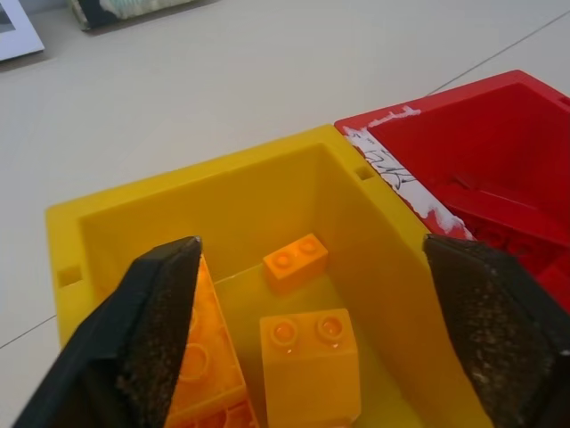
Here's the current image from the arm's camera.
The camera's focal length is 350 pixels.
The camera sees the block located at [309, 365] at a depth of 13 cm.
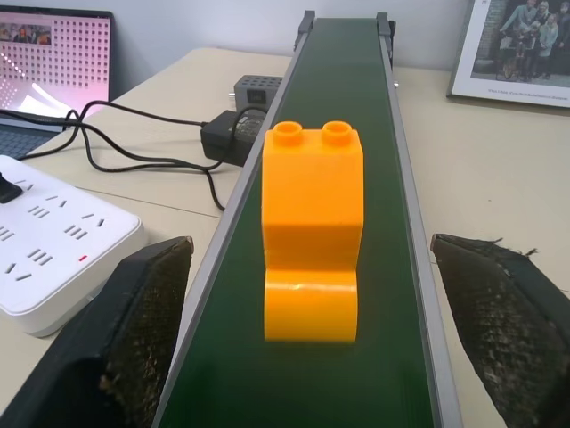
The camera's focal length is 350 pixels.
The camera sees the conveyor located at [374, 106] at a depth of 28 cm.
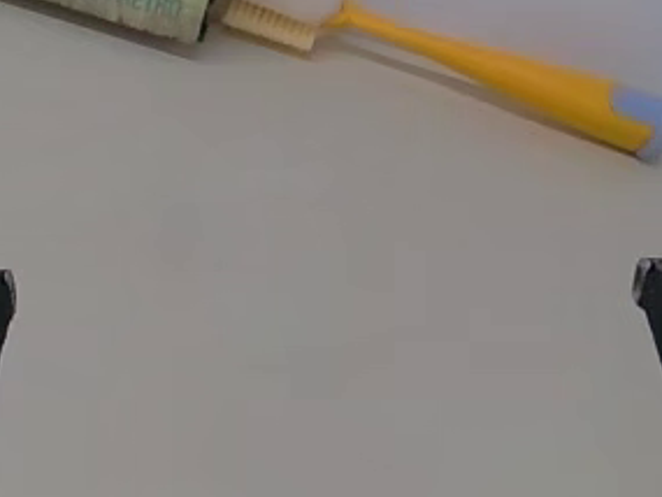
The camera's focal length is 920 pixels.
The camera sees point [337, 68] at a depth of 55 cm.
